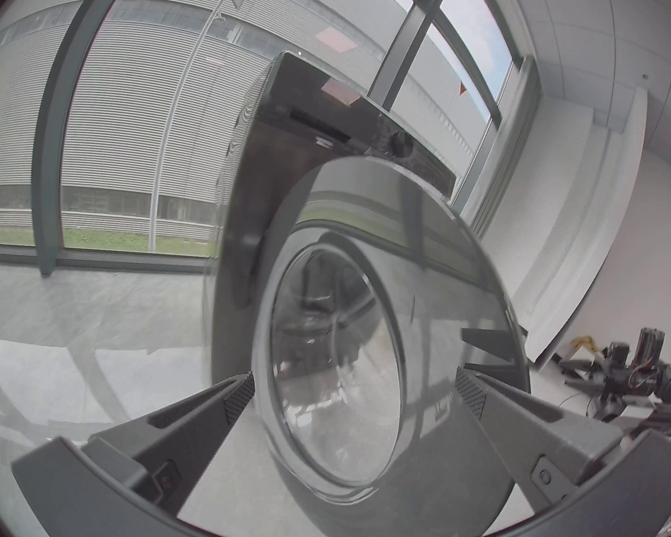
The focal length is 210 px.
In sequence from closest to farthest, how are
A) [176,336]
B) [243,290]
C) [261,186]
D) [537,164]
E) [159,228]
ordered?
[261,186] → [243,290] → [176,336] → [159,228] → [537,164]

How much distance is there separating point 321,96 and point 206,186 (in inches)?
33.79

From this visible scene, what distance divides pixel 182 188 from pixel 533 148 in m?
3.262

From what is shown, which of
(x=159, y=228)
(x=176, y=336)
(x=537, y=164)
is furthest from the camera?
(x=537, y=164)

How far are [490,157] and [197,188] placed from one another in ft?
7.916

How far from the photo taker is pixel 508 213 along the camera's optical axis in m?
2.009

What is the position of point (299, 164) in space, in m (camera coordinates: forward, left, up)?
(0.349, 0.063, 0.180)

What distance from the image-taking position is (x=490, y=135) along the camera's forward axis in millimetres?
1626

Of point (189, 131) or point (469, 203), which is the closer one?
point (189, 131)

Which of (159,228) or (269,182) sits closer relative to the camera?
(269,182)

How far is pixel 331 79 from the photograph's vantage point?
11.24 inches

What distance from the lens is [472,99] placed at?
1.347 metres

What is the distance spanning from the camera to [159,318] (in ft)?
2.263

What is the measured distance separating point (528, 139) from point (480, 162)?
3.000ft

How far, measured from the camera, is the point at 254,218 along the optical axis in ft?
1.196

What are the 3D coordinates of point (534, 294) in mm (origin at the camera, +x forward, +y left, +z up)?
(1912, -2336, -314)

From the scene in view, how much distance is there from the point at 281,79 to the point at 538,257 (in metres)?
2.882

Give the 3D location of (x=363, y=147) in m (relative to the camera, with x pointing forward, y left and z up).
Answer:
(0.376, -0.052, 0.232)

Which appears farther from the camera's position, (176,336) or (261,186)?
(176,336)

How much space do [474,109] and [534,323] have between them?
8.069ft

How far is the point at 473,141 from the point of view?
165.2 centimetres

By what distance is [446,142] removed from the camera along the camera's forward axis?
148.5 cm

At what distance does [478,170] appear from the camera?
1.763m
